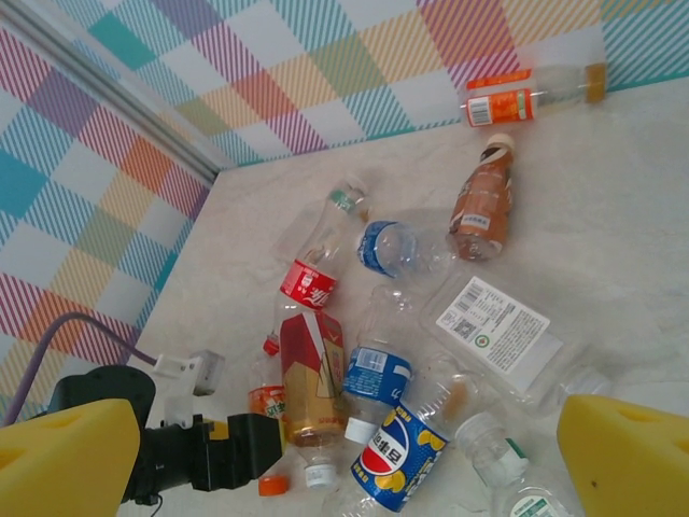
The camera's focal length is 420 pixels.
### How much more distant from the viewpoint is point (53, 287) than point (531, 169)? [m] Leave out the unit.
0.234

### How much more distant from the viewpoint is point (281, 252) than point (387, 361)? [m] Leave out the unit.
0.186

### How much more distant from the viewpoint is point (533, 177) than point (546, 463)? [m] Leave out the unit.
0.141

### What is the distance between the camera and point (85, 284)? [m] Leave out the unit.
0.771

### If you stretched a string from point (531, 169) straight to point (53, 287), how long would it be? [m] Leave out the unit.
0.776

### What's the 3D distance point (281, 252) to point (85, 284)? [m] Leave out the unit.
0.424

